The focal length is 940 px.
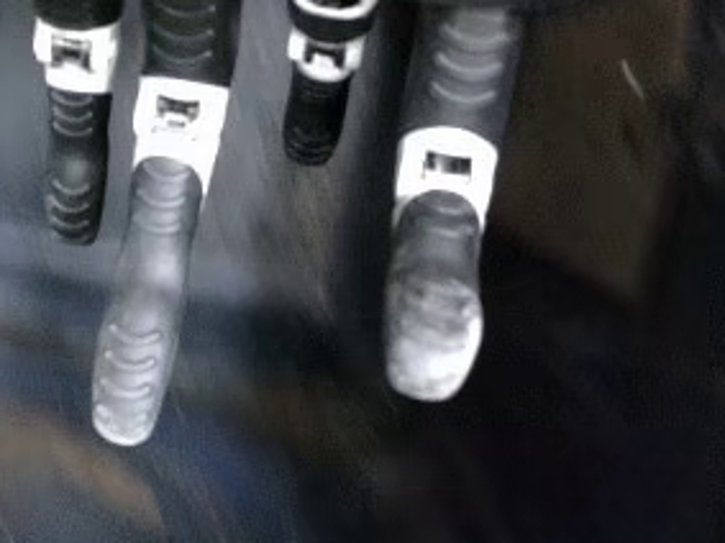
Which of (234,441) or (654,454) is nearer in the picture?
(654,454)

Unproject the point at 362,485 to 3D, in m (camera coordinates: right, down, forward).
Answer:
(0.001, 0.055, 0.237)

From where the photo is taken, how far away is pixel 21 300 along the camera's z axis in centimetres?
30.9

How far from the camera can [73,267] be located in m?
0.33

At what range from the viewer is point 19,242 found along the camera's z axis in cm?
32.7

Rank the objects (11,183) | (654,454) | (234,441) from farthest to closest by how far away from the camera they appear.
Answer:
(11,183), (234,441), (654,454)

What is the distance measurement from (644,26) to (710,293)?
5.4 centimetres

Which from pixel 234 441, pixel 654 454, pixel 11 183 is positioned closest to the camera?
pixel 654 454

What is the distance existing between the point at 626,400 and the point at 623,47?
64mm

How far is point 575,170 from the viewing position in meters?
0.18

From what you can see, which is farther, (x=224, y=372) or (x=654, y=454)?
(x=224, y=372)

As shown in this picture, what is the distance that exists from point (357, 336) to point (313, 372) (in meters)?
0.02

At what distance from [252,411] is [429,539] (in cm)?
8.8

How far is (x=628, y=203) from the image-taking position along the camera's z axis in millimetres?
153

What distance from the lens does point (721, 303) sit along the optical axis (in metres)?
0.12

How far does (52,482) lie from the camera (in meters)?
0.21

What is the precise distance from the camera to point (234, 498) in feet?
0.73

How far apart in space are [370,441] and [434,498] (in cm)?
4.5

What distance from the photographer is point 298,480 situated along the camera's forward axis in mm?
237

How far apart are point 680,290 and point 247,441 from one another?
153 millimetres

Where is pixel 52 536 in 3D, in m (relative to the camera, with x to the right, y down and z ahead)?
(-0.063, 0.056, 0.183)

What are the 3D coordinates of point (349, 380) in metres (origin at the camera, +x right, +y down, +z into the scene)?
(-0.004, 0.036, 0.313)
